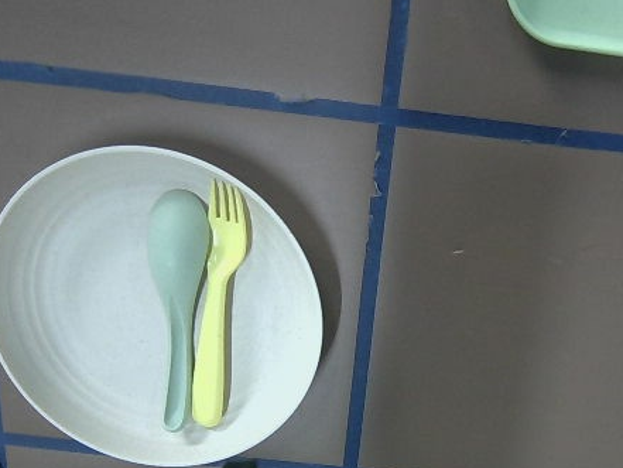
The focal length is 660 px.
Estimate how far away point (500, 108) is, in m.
0.370
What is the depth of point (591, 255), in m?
0.399
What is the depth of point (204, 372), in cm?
41.1
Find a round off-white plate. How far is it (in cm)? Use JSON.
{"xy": [75, 317], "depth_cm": 40.9}
